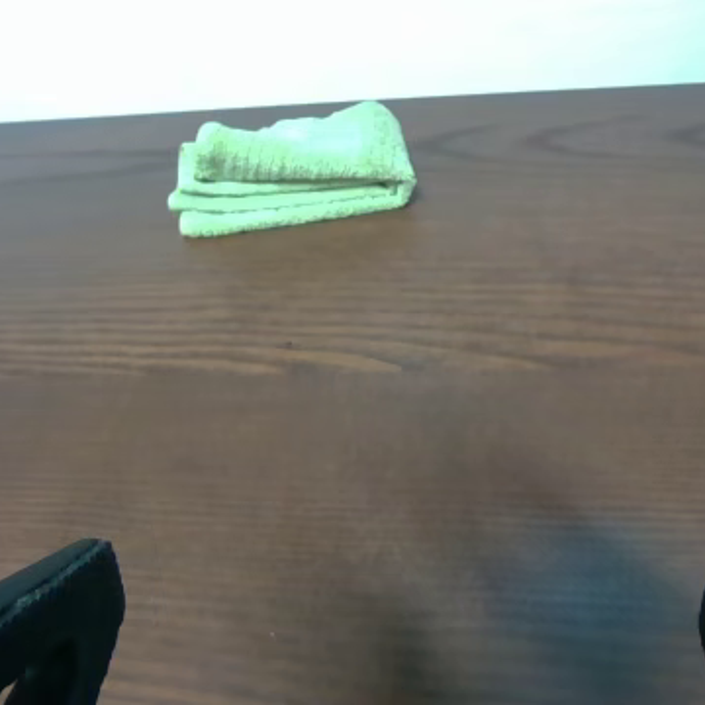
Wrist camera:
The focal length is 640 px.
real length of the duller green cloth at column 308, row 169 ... 6.3 inches
